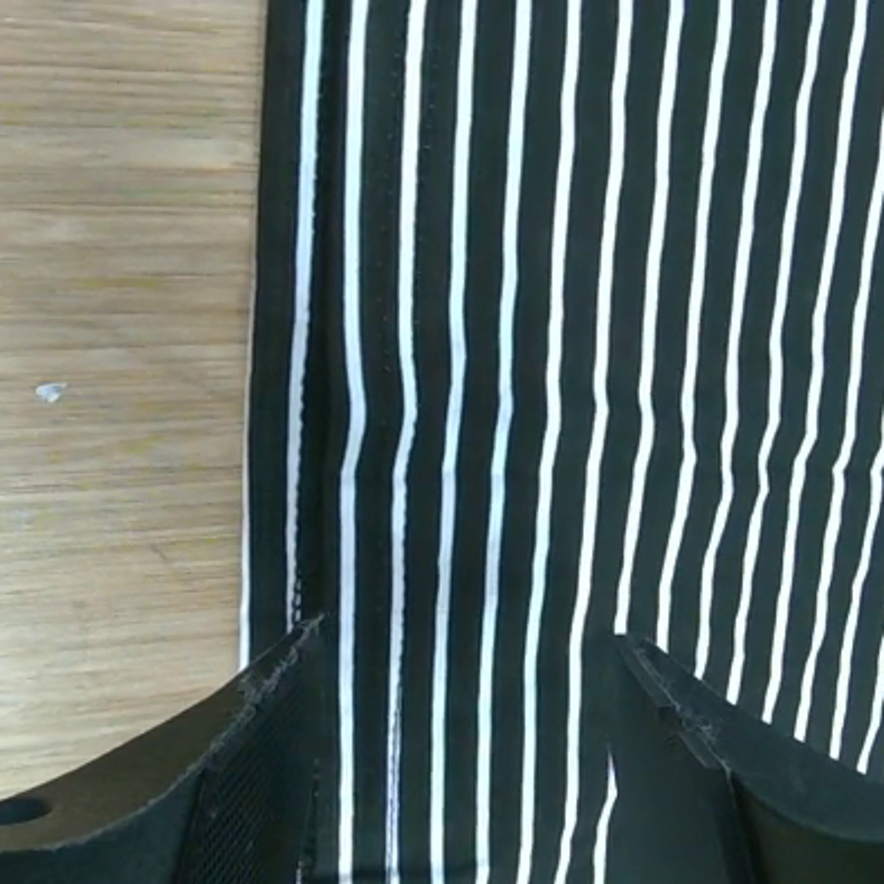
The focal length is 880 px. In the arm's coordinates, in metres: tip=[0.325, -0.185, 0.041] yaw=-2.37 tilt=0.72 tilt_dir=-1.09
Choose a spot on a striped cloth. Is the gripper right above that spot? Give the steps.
Striped cloth: pixel (754, 335)
Where the gripper would land: (437, 607)
Error right in the image ≈ 0.066 m
Error up in the image ≈ 0.054 m
Image right, in the arm's axes = (cos(yaw), sin(yaw)) = (cos(-2.37), sin(-2.37)) = (-0.717, -0.697)
Image up, in the arm's axes = (-sin(yaw), cos(yaw)) = (0.697, -0.717)
Move = error right × image right + error up × image up = 0.066 × (-0.717, -0.697) + 0.054 × (0.697, -0.717) = (-0.010, -0.085) m
Goal = tip + move = (0.325, -0.185) + (-0.010, -0.085) = (0.315, -0.270) m
Length of the move = √((-0.010)² + (-0.085)²) = 0.086 m
Lined up (within 0.02 m)? 0.086 ≥ 0.02, so no
